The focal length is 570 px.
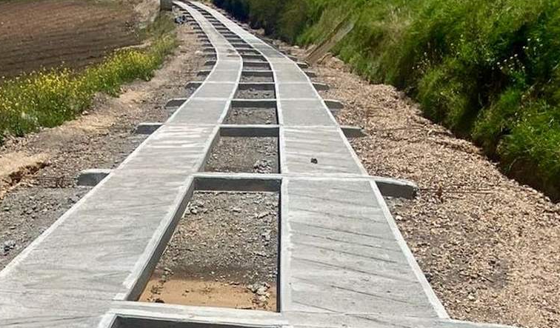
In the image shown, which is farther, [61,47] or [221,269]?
[61,47]

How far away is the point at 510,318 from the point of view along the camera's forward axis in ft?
13.0

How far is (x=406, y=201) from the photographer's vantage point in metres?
6.03

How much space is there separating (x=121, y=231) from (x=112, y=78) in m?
9.00

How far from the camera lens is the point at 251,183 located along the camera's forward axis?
614 cm

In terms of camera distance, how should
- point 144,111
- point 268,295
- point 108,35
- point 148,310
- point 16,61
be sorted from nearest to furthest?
point 148,310 < point 268,295 < point 144,111 < point 16,61 < point 108,35

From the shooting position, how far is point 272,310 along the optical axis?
397cm

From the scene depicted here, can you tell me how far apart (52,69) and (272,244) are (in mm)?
13092

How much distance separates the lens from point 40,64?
2006cm

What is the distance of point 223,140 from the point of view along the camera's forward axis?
27.3ft

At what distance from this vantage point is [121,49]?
23.0 meters

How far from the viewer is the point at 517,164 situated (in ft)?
22.3

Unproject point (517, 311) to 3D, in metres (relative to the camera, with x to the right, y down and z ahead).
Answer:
(1.58, 0.99, 4.05)

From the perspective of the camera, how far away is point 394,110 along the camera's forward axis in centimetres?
1070

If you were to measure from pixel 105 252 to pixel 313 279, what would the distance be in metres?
1.61

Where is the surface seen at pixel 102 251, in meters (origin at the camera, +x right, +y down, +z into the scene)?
(-1.38, 0.68, 4.31)

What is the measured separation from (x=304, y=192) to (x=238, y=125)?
3.21 metres

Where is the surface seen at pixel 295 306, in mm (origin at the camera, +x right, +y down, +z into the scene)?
(89, 909, 3689)

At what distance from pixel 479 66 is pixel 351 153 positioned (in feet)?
9.05

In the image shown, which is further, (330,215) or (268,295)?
(330,215)

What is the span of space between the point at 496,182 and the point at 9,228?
518 centimetres

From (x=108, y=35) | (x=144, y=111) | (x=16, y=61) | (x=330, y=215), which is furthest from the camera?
(x=108, y=35)

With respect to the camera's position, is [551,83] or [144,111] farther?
[144,111]
